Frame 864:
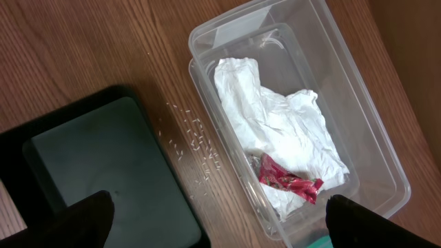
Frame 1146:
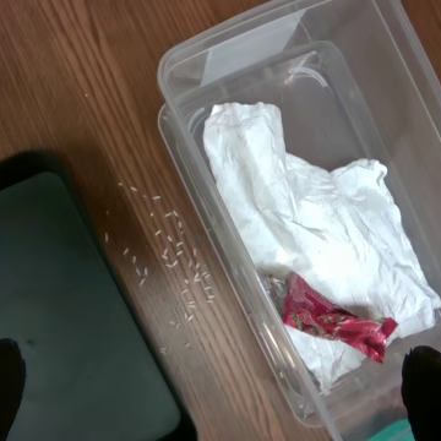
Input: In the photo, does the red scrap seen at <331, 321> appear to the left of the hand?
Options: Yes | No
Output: No
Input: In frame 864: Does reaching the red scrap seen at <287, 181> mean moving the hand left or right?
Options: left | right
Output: right
